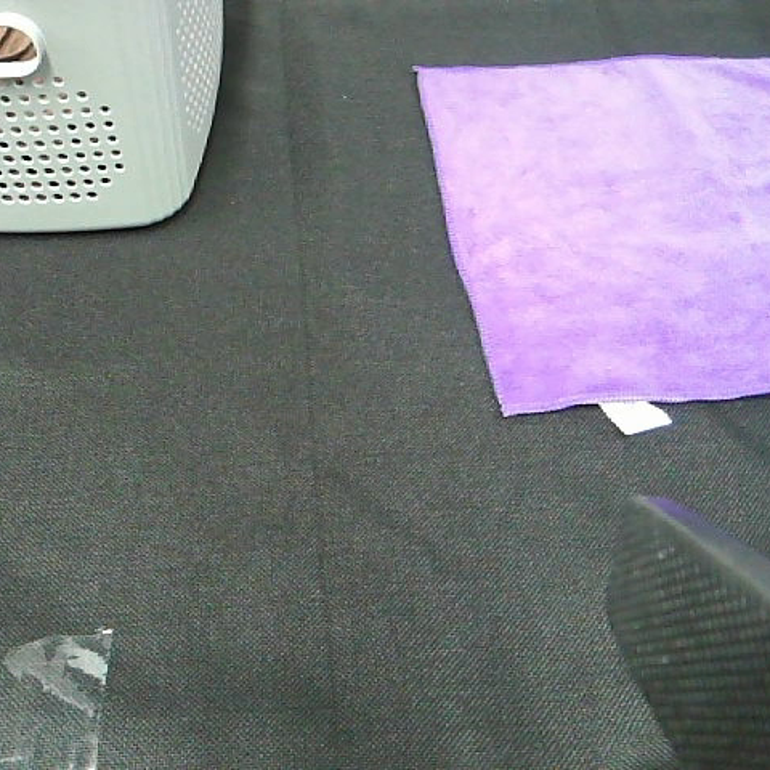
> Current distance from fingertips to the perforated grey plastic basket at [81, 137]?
39.5 centimeters
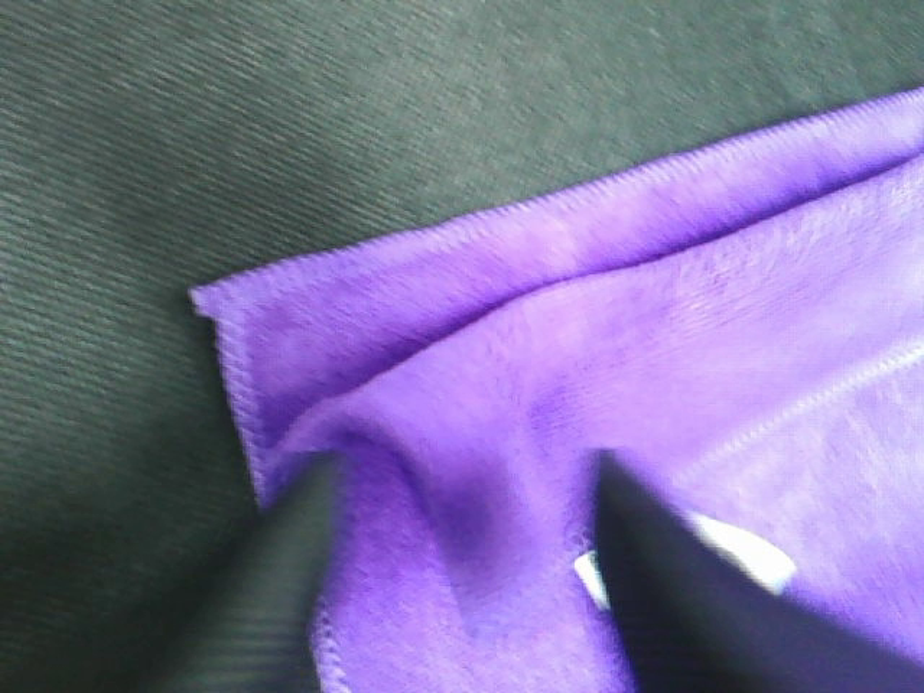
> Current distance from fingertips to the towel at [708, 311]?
8.8 centimeters
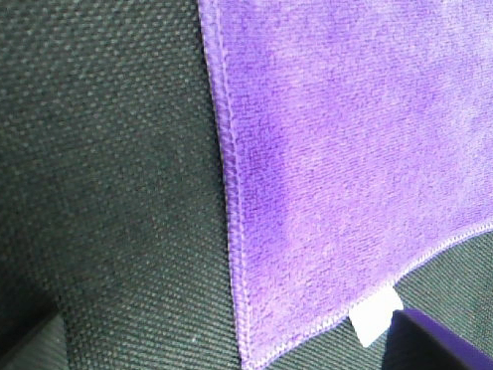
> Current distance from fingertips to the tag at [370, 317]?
11.2 centimeters
